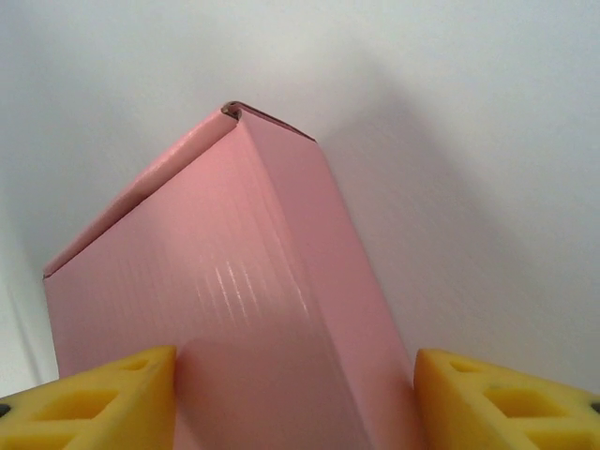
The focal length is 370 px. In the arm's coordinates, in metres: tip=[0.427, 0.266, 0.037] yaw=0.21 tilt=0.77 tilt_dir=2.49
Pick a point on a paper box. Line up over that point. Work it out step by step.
Paper box: at (245, 310)
Going straight down, the gripper lands at: (305, 363)
Offset right in the image ≈ -0.007 m
Offset up in the image ≈ 0.015 m
Image right, in the arm's axes = (cos(yaw), sin(yaw)) = (cos(0.21), sin(0.21)) = (0.978, 0.208)
Image up, in the arm's axes = (-sin(yaw), cos(yaw)) = (-0.208, 0.978)
Move = offset right * image right + offset up * image up = -0.007 * (0.978, 0.208) + 0.015 * (-0.208, 0.978) = (-0.010, 0.013) m
Goal = tip + move = (0.427, 0.266) + (-0.010, 0.013) = (0.417, 0.279) m
Distance to move = sqrt((-0.010)^2 + 0.013^2) = 0.016 m
Already lined up (within 0.02 m)? 0.016 < 0.02, so yes
